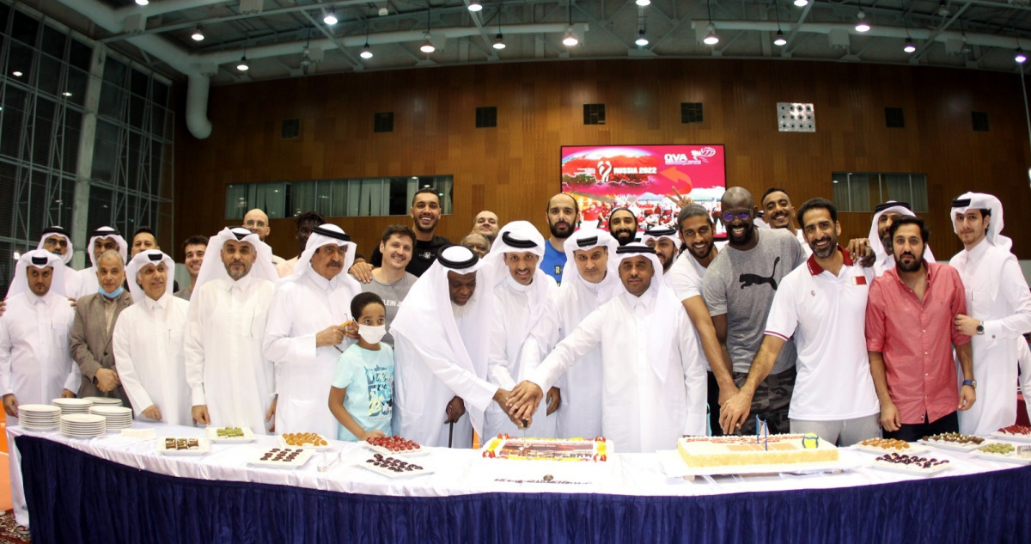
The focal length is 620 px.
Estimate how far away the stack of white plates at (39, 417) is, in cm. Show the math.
Edge pixels: (17, 417), (60, 417)
True size ≈ 22.9 cm
Apparent size = 60 − 17 = 43 px
Distance from the camera = focal length × true size ÷ apparent size = 620 × 22.9 ÷ 43 = 330.2 cm
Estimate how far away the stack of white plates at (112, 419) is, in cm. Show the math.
Edge pixels: (89, 411), (132, 412)
True size ≈ 22.6 cm
Apparent size = √((132 − 89)² + (412 − 411)²) = 43 px
Distance from the camera = focal length × true size ÷ apparent size = 620 × 22.6 ÷ 43 = 325.9 cm
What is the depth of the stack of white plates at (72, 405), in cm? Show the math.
Edge pixels: (52, 404), (92, 404)
True size ≈ 22.5 cm
Apparent size = 92 − 52 = 40 px
Distance from the camera = focal length × true size ÷ apparent size = 620 × 22.5 ÷ 40 = 348.8 cm
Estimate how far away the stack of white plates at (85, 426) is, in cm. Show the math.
Edge pixels: (60, 426), (106, 426)
True size ≈ 23.5 cm
Apparent size = 106 − 60 = 46 px
Distance from the camera = focal length × true size ÷ apparent size = 620 × 23.5 ÷ 46 = 316.7 cm
